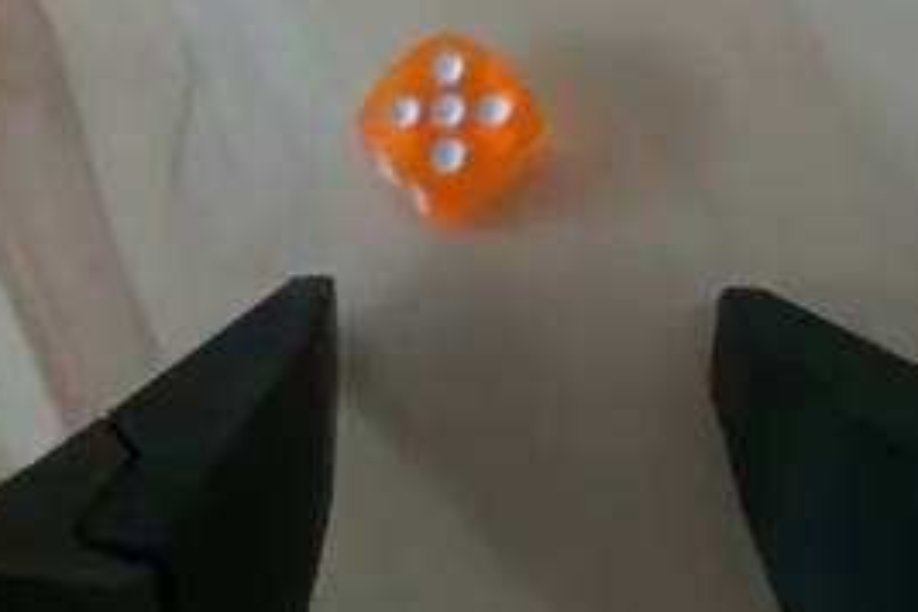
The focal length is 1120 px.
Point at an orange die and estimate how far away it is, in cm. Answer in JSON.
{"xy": [445, 118], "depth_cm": 11.1}
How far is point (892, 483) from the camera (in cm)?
7.3
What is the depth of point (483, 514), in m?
0.110
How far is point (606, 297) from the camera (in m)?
0.115
